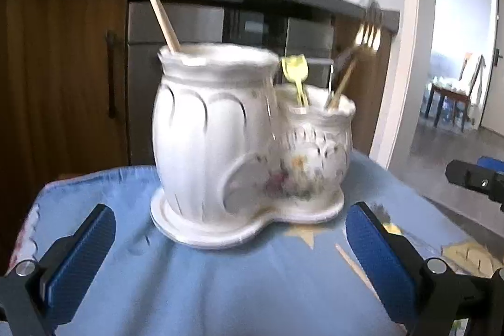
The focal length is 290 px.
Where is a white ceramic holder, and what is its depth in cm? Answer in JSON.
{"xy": [243, 158], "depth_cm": 18.3}
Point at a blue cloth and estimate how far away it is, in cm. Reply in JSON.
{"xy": [269, 333], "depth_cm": 14.7}
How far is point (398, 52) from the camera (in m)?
1.00
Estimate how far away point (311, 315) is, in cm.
16.1
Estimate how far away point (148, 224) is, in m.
0.23
